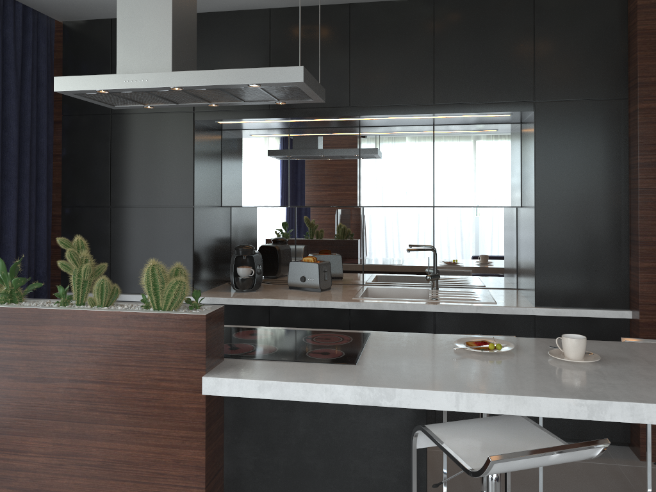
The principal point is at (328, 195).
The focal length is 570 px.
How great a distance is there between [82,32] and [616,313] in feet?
12.1

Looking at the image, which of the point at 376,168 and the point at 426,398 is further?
the point at 376,168

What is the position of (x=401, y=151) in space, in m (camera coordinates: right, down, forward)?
(0.50, -0.30, 3.81)

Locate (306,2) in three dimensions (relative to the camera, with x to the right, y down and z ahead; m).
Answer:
(-0.13, -1.16, 3.40)

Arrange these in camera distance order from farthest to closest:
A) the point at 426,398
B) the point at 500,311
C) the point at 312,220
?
the point at 312,220, the point at 500,311, the point at 426,398

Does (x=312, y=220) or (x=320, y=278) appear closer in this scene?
(x=320, y=278)

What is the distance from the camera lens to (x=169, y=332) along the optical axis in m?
1.96

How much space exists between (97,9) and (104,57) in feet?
1.02

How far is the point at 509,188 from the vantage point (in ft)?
12.1

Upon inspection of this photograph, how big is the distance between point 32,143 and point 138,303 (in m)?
1.96

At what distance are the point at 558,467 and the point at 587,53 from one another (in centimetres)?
221

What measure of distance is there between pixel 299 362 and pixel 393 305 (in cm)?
132

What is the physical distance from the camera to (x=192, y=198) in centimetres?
357

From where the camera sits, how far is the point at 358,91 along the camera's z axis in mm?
3388

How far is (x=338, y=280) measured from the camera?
4.07 metres

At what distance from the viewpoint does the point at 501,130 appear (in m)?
3.70

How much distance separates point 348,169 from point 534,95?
129cm

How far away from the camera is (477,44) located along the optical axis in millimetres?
3267

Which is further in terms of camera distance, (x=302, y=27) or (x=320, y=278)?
(x=320, y=278)

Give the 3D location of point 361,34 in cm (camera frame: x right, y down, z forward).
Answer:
(20, -96, 339)

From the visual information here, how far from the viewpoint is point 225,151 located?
13.2 feet

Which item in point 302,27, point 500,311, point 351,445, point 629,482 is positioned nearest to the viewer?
point 351,445

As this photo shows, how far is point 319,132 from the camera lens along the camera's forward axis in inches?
154
